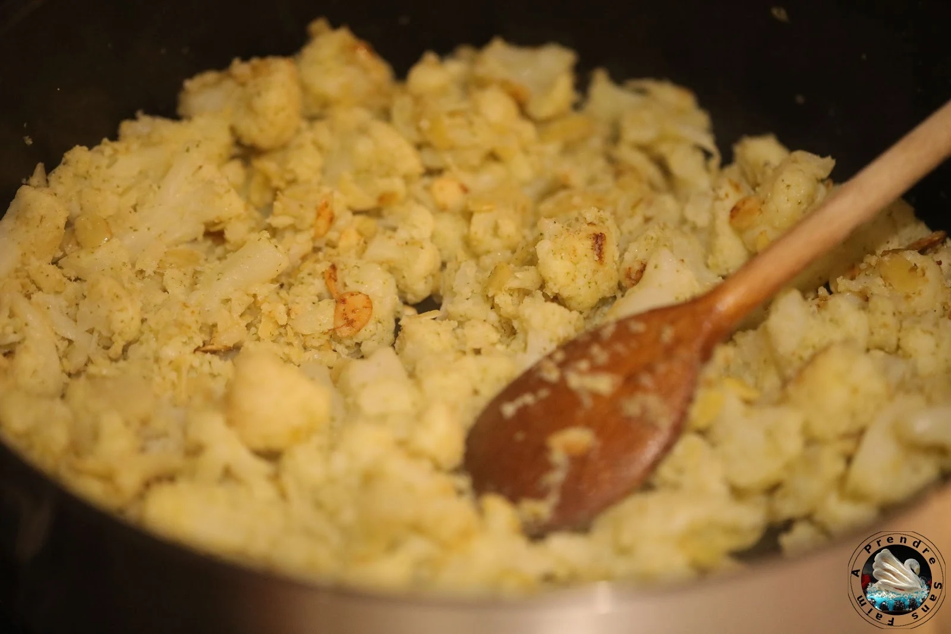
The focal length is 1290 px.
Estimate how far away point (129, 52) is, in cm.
47.1
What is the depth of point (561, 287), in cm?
44.5
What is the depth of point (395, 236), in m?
0.479
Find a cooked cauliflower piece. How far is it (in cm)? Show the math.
Location: (249, 100)
Edge pixels: (183, 90), (301, 107)
Size in the image = √((301 − 183)² + (107 − 90)²) = 119 px
Real size ≈ 4.5 cm
Depth = focal length × real size / size in the image = 1290 × 4.5 / 119 = 48.8 cm
